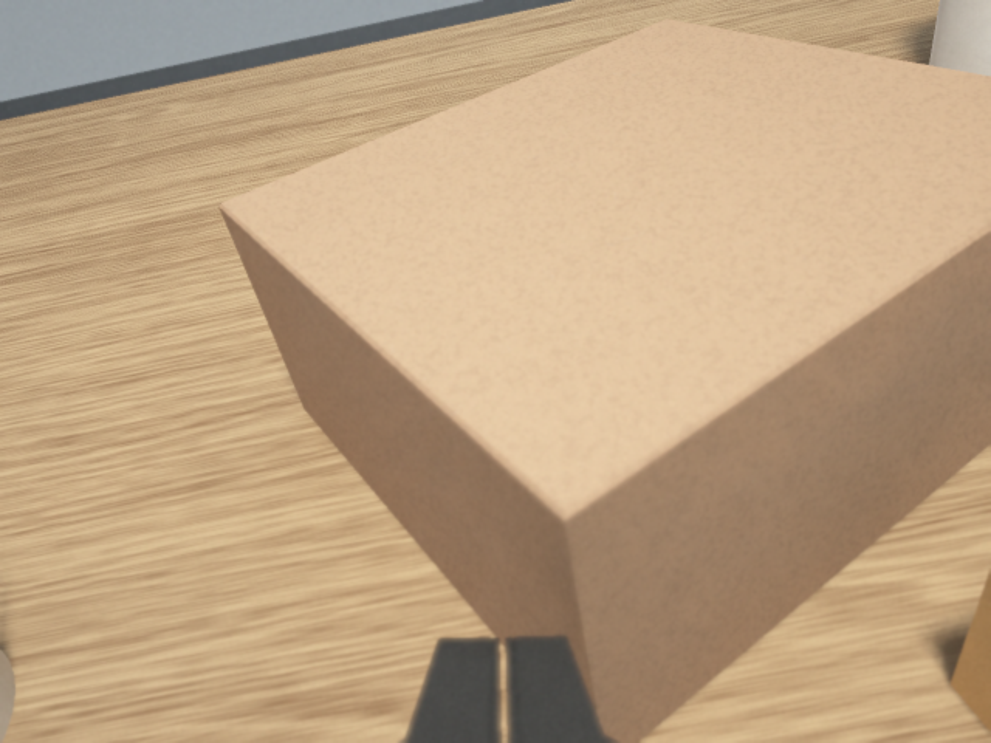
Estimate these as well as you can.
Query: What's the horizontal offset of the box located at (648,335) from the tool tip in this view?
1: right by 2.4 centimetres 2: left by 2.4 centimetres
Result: 1
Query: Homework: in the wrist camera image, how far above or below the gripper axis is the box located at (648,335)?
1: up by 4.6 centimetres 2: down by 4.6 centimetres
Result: 1
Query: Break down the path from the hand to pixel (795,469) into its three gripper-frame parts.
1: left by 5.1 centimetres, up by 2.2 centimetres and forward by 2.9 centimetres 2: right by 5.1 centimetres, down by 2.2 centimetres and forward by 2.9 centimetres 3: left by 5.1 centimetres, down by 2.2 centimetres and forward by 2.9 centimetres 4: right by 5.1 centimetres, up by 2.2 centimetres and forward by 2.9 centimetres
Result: 4
